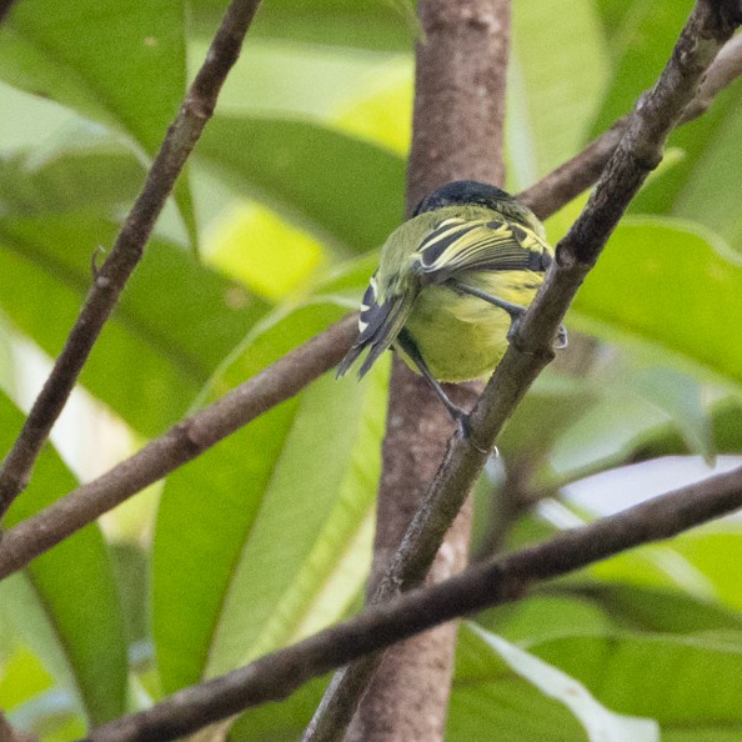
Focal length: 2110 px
1. Between the surface at (455, 212) and the bird at (454, 286), what's the distance?
Measured in 3D, the distance from the surface at (455, 212) to the bird at (454, 286) is 0.019 metres.
2. Where along the depth axis is the bird at (454, 286), counting from the camera?
The bird at (454, 286) lies at roughly 0.539 metres from the camera.
3. is the surface at (339, 215) behind the surface at (470, 342) depth-wise
Yes.
4. what depth is the surface at (315, 484) at
In camera coordinates, the surface at (315, 484) has a depth of 0.546 metres.
5. Less than 0.42 metres between the lens and the surface at (455, 212)?
No.
